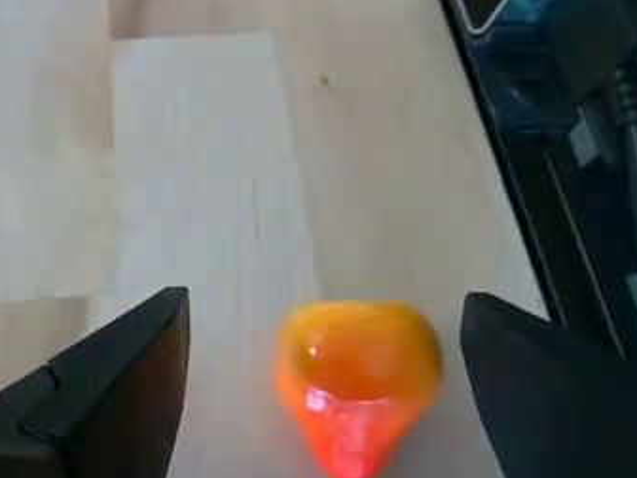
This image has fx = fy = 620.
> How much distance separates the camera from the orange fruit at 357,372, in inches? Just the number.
4.1
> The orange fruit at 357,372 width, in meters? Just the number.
0.028
